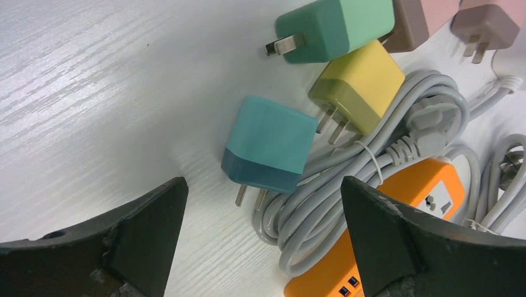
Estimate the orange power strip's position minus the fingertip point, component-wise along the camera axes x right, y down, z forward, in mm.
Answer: [121, 11, 43]
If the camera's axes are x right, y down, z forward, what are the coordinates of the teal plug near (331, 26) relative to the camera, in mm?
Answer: [29, -56, 120]
